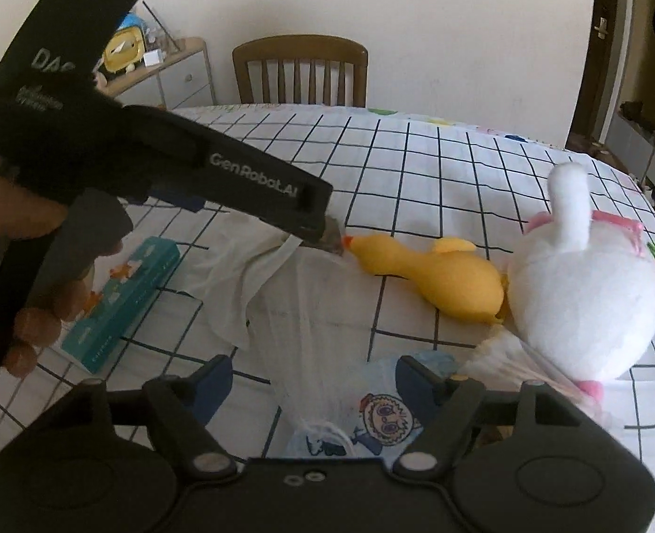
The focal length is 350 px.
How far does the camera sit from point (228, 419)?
0.551 ft

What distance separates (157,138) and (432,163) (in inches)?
12.07

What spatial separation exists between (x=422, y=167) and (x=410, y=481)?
332 millimetres

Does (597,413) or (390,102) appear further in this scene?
(390,102)

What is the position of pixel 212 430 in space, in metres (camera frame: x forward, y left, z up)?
(0.163, 0.060, -0.086)

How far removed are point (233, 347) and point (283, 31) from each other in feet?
3.588

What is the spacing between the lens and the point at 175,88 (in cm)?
88.5

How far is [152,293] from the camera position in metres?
0.227

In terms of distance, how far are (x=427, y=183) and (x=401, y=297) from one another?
146 millimetres

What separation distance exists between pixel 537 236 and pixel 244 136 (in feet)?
1.169

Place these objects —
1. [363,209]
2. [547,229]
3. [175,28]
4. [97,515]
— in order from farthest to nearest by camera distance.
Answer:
1. [175,28]
2. [363,209]
3. [547,229]
4. [97,515]

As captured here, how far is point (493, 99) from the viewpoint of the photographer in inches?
38.00

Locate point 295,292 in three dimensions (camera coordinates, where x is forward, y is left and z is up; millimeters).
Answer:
(230, 21, -17)

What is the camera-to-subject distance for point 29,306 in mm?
95

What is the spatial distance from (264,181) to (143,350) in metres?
0.151

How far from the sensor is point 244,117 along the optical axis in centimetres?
45.6

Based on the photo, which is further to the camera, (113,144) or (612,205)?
(612,205)

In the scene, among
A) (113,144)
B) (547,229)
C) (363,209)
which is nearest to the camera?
(113,144)

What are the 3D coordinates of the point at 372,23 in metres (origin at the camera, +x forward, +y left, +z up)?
(0.878, -0.143, 0.744)

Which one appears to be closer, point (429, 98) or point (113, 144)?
point (113, 144)

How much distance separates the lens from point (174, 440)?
5.9 centimetres

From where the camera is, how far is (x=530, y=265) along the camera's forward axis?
163 mm

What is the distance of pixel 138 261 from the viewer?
227mm
